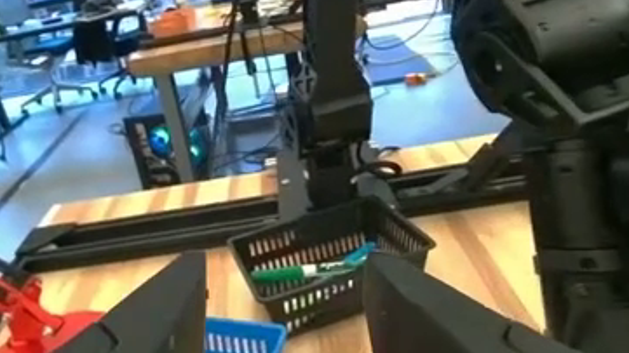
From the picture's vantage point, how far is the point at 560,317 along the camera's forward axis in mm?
268

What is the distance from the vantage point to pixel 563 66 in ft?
0.875

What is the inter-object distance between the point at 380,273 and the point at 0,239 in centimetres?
291.7

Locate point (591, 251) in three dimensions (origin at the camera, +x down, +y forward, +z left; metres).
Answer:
(0.031, 0.252, -0.114)

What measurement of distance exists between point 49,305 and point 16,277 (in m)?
0.153

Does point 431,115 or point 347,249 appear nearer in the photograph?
point 347,249

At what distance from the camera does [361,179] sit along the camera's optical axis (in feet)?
2.057

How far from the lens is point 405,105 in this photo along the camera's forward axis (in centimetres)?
328.8

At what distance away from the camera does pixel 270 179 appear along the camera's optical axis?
0.745m

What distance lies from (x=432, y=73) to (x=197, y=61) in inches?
88.20

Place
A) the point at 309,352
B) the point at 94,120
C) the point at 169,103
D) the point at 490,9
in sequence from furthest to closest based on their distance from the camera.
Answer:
the point at 94,120 > the point at 169,103 > the point at 309,352 > the point at 490,9

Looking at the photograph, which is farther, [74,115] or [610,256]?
[74,115]

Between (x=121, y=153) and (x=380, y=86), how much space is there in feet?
5.477

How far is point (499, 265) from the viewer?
0.529m

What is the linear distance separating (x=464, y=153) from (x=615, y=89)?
18.08 inches

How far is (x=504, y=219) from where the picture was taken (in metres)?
0.594

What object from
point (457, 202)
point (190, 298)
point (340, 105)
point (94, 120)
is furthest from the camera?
point (94, 120)

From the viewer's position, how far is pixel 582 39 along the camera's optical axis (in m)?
0.266

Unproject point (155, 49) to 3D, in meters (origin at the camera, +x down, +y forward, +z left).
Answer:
(-0.437, 1.889, 0.546)

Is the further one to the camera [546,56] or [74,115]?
[74,115]

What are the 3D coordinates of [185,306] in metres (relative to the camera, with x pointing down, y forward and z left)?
(0.019, 0.079, 0.018)

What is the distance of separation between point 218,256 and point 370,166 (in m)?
0.191

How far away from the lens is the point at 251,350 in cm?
40.1
